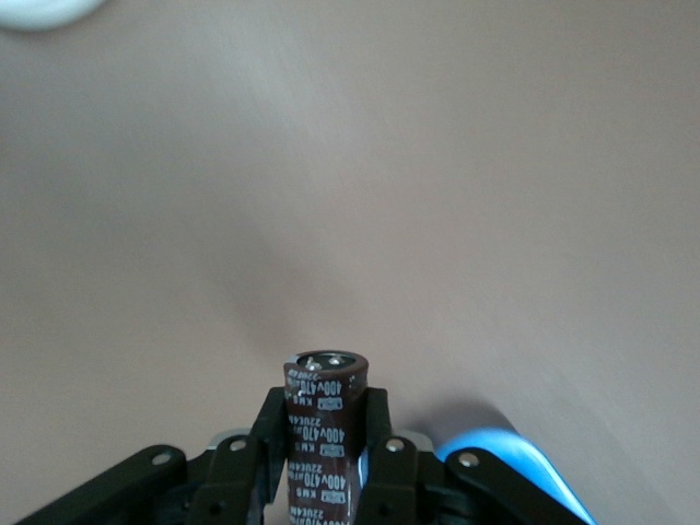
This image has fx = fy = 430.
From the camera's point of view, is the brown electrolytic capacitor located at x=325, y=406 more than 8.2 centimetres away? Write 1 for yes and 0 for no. 1
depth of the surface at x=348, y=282 approx. 26.8 centimetres
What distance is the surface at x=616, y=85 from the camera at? approx. 25.8 centimetres
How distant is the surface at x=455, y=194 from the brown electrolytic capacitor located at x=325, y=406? approx. 17.0 centimetres
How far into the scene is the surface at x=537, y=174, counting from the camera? approx. 26.1 centimetres
